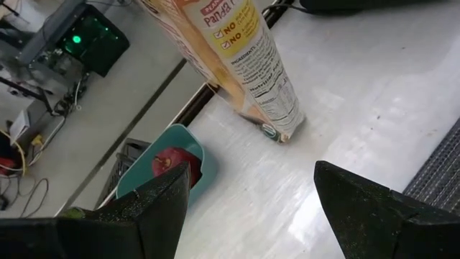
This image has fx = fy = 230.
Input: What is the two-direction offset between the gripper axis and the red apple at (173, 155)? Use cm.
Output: It's 9.2 cm to the left and 8.6 cm down in the gripper's frame.
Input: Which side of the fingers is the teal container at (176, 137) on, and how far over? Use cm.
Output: It's 10.3 cm to the left.
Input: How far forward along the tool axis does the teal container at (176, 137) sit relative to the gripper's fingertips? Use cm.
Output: The teal container at (176, 137): 26.1 cm.
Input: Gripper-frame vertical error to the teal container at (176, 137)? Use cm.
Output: The gripper should go 8.5 cm down.
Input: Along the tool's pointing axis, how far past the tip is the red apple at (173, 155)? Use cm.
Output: Estimated 19.5 cm.
